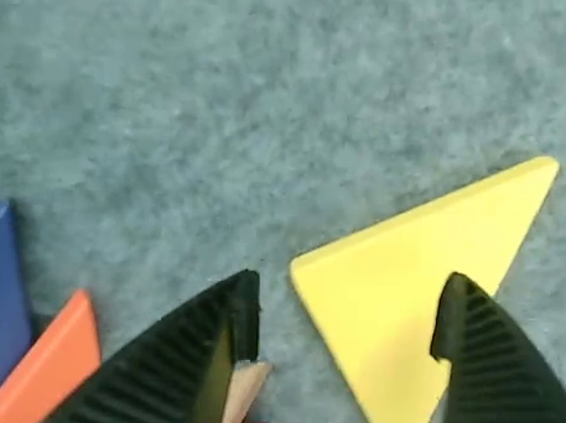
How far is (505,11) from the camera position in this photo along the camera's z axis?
0.123 m

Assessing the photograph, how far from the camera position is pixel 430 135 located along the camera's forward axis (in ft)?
0.440

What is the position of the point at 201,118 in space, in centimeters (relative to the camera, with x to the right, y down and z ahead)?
(-2.0, -2.3, 13.8)

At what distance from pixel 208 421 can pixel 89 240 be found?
0.075 meters

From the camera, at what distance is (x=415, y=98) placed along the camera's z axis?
0.131 m

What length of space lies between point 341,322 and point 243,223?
0.117 feet

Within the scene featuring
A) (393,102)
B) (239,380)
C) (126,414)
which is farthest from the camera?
(239,380)

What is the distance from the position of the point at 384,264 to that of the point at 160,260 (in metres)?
0.060

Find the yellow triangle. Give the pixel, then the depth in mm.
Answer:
[429, 269], 138 mm

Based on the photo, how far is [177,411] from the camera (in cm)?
8.5

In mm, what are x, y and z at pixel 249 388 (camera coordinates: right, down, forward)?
(-9, 48, 154)

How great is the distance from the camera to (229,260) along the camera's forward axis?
0.150 m

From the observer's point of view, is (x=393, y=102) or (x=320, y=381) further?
(x=320, y=381)

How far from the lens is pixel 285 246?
0.148 m

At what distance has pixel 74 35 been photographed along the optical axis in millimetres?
135

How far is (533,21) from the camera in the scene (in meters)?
0.123

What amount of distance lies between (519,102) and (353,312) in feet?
0.213
